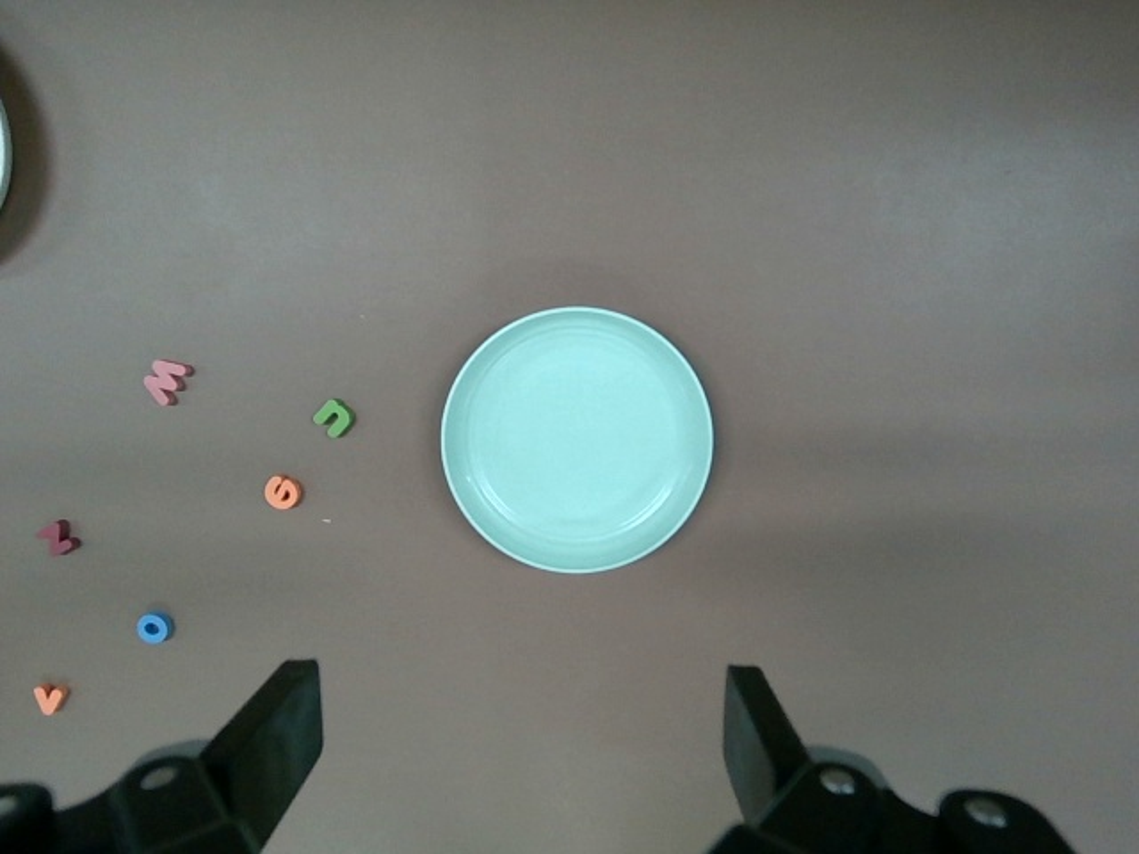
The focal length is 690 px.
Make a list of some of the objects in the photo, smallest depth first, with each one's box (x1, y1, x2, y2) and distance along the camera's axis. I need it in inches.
1. turquoise plate: [441, 308, 714, 573], 20.6 in
2. orange letter: [263, 475, 303, 511], 21.0 in

